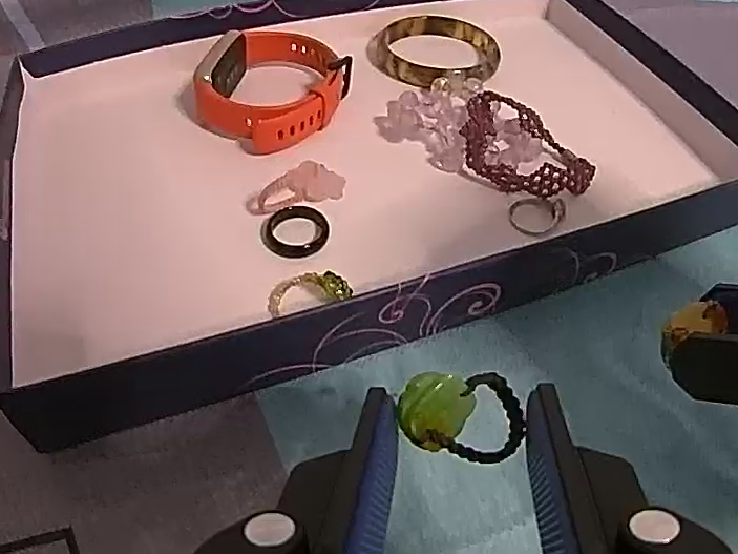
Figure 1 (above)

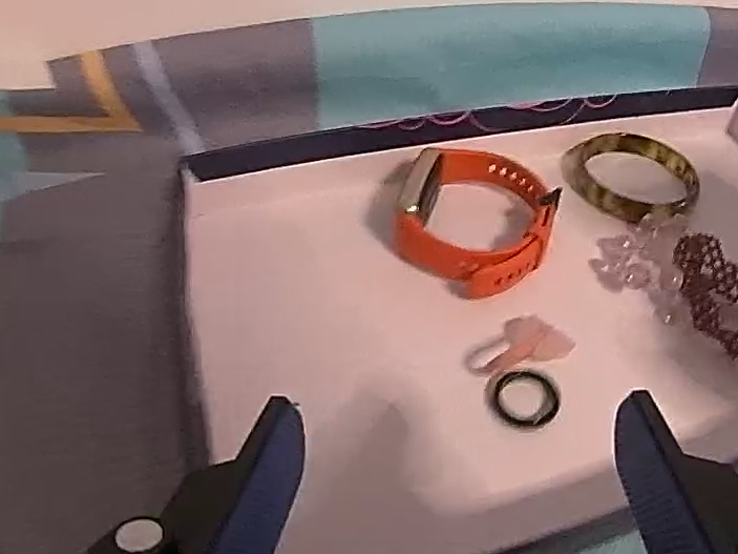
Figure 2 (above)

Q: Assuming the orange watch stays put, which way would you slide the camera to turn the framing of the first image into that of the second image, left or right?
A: Left.
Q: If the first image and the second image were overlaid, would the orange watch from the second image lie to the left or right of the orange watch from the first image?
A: Right.
